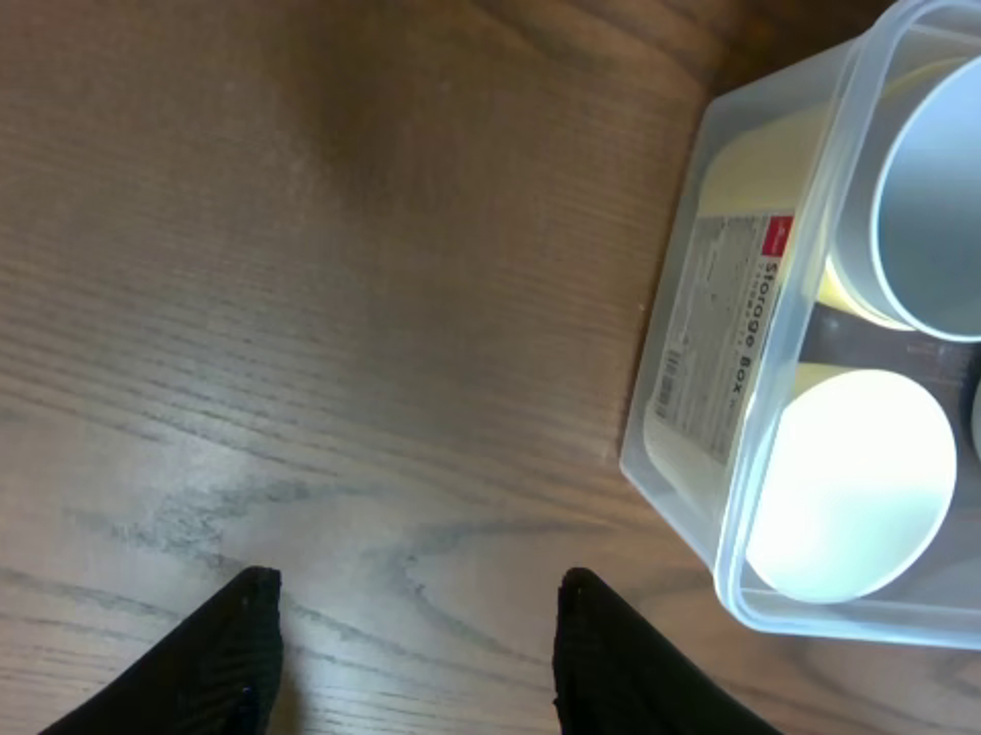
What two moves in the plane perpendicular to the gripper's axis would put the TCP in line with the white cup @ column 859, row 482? 14.3 centimeters right, 4.9 centimeters down
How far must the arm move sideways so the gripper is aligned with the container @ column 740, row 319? 10.4 centimeters right
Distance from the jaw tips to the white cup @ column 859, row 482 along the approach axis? 10.1 centimeters
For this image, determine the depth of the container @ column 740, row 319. 20.4 centimeters
